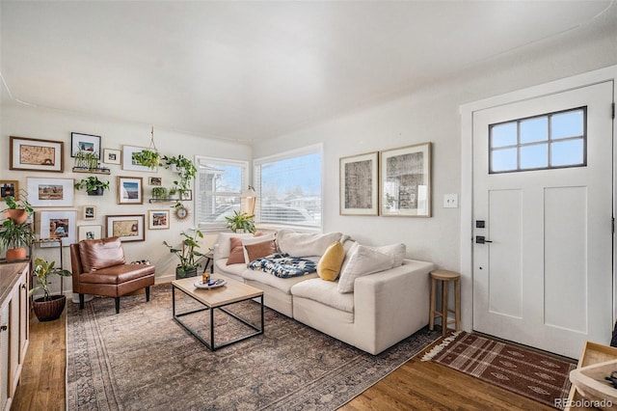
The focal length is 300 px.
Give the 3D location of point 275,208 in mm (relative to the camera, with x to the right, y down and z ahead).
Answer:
(-621, 63, 5508)

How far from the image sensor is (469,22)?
2020mm

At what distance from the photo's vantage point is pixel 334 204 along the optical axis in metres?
4.32

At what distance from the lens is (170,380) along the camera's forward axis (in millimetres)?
2109

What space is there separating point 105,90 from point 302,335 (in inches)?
131

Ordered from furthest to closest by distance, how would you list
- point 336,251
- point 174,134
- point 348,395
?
point 174,134, point 336,251, point 348,395

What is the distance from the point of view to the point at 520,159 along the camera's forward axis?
2.62 m

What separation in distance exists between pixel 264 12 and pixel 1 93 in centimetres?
343

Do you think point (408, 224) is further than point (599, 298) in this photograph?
Yes

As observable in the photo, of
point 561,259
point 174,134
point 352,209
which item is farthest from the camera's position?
point 174,134

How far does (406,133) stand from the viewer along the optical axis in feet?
11.2

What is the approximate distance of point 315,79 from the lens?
2.95 m

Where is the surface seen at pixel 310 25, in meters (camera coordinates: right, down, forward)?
(0.02, -1.26, 2.06)

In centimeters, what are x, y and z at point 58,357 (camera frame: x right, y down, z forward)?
(-208, 126, 245)

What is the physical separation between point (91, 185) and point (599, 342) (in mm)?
5724

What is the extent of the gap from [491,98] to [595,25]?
31.5 inches

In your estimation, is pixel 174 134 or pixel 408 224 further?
pixel 174 134

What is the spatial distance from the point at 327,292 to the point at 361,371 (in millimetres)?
739

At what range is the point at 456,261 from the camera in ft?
9.78

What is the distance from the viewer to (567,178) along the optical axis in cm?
236

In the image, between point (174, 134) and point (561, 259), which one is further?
point (174, 134)

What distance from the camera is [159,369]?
2.26 m

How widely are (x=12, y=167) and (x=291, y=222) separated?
3778mm
